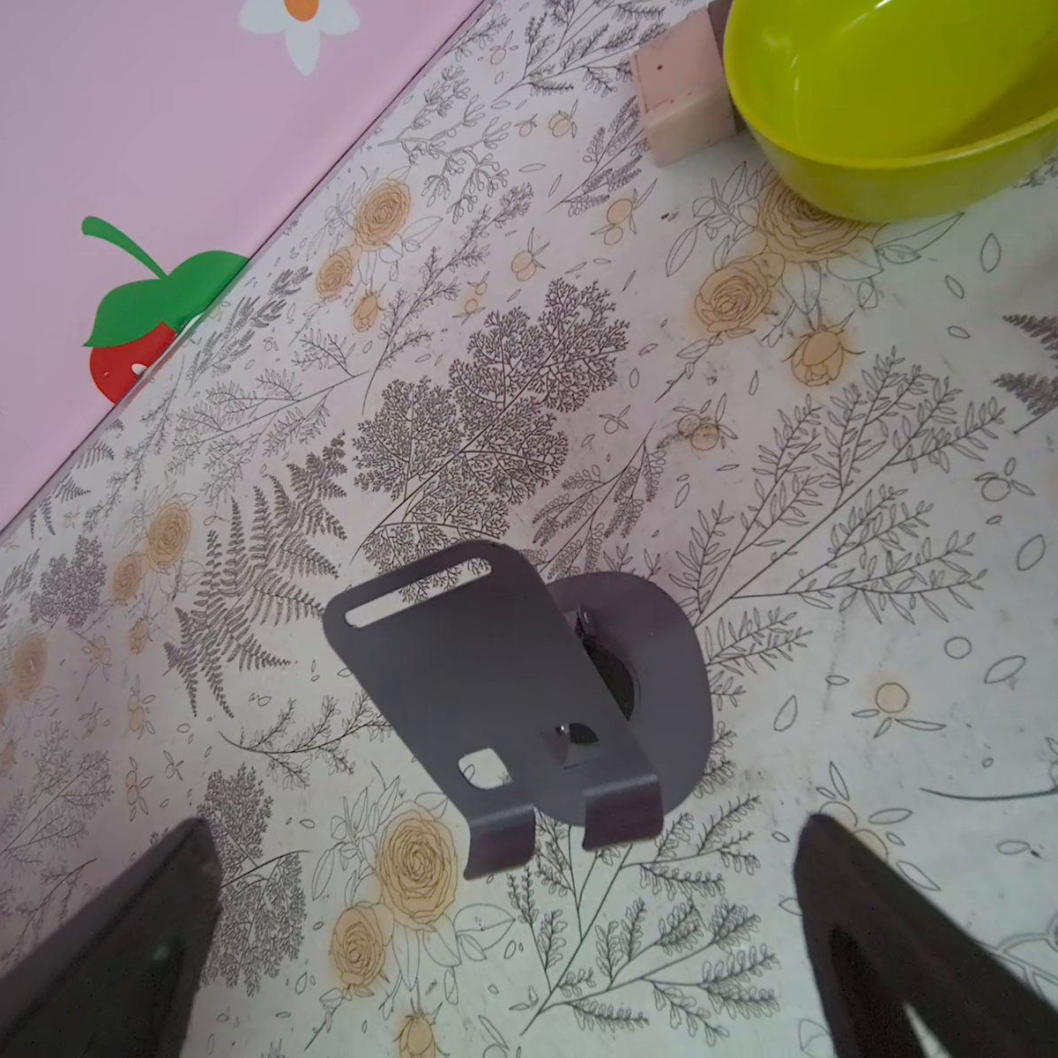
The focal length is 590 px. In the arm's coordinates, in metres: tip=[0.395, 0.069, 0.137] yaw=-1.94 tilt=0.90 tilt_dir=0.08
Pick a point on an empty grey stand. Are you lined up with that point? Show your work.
Empty grey stand: at (475, 677)
Going straight down, the gripper lands at: (627, 803)
Gap right in the image ≈ -0.027 m
Gap up in the image ≈ 0.029 m
Image right, in the arm's axes = (cos(yaw), sin(yaw)) = (cos(-1.94), sin(-1.94)) = (-0.361, -0.933)
Image up, in the arm's axes = (-sin(yaw), cos(yaw)) = (0.933, -0.361)
Move = gap right * image right + gap up * image up = -0.027 * (-0.361, -0.933) + 0.029 * (0.933, -0.361) = (0.037, 0.015) m
Target = tip + move = (0.395, 0.069) + (0.037, 0.015) = (0.432, 0.084) m
Length of the move = sqrt(0.037^2 + 0.015^2) = 0.040 m
Lined up (within 0.02 m)? 0.040 >= 0.02, so no
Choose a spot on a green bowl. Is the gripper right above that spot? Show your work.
Green bowl: at (934, 100)
Going straight down, the gripper lands at: (627, 803)
Gap right in the image ≈ 0.109 m
Gap up in the image ≈ 0.204 m
Image right, in the arm's axes = (cos(yaw), sin(yaw)) = (cos(-1.94), sin(-1.94)) = (-0.361, -0.933)
Image up, in the arm's axes = (-sin(yaw), cos(yaw)) = (0.933, -0.361)
Move = gap right * image right + gap up * image up = 0.109 * (-0.361, -0.933) + 0.204 * (0.933, -0.361) = (0.151, -0.175) m
Target = tip + move = (0.395, 0.069) + (0.151, -0.175) = (0.546, -0.106) m
Length of the move = sqrt(0.151^2 + (-0.175)^2) = 0.231 m
Lined up (within 0.02 m)? 0.231 >= 0.02, so no
